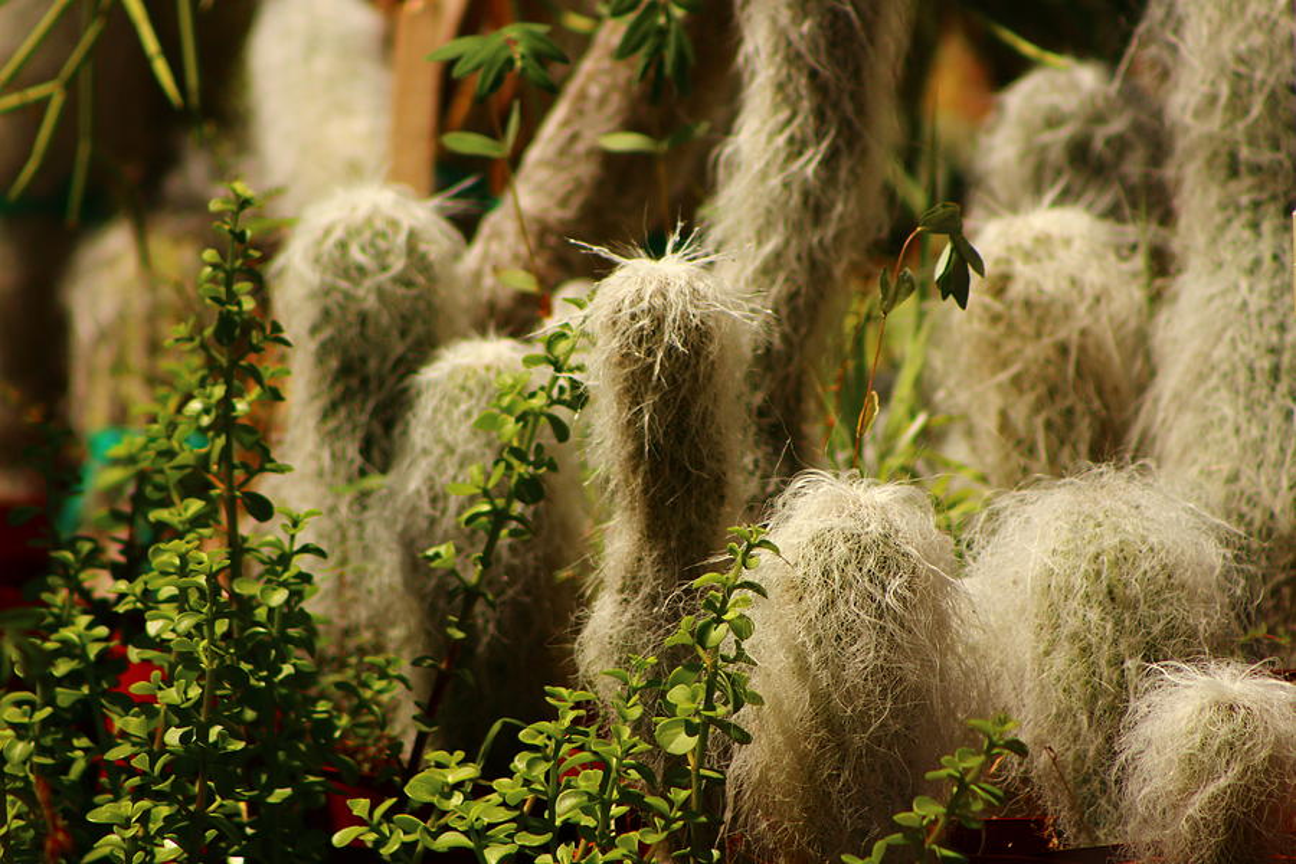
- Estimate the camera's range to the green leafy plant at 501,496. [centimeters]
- It's roughly 55.3 centimeters from the lens.
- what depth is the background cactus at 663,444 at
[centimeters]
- Maybe 49.3 centimeters.
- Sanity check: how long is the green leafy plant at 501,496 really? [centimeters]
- Roughly 14.4 centimeters.
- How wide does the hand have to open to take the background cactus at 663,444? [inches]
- Around 1.7 inches, I'd say.
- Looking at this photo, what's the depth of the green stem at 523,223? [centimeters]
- The green stem at 523,223 sits about 64.9 centimeters away.
